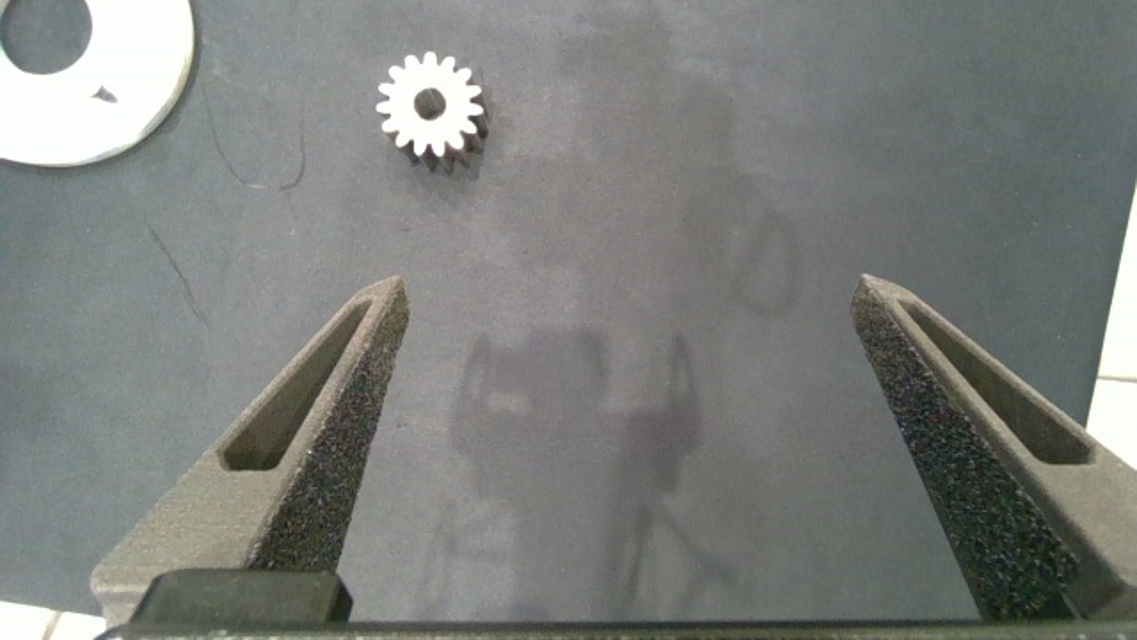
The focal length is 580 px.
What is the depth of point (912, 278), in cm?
31.9
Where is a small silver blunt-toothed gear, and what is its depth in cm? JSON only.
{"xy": [436, 109], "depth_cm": 29.4}
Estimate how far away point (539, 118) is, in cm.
30.8
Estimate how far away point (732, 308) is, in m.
0.313
